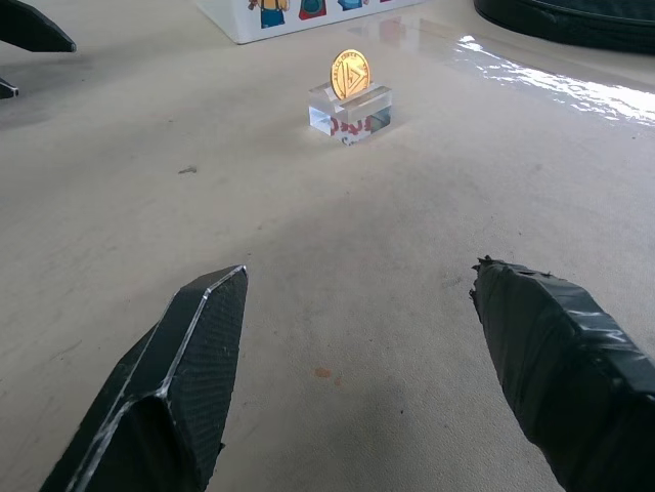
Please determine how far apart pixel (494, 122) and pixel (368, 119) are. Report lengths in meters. 0.070
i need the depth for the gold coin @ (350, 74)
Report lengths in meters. 0.193
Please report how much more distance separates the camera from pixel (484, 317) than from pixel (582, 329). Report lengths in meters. 0.031
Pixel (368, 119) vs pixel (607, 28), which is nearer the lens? pixel (368, 119)
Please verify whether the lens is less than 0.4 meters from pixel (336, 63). yes
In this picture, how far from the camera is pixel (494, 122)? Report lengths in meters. 0.215
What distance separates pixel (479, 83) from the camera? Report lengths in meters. 0.249
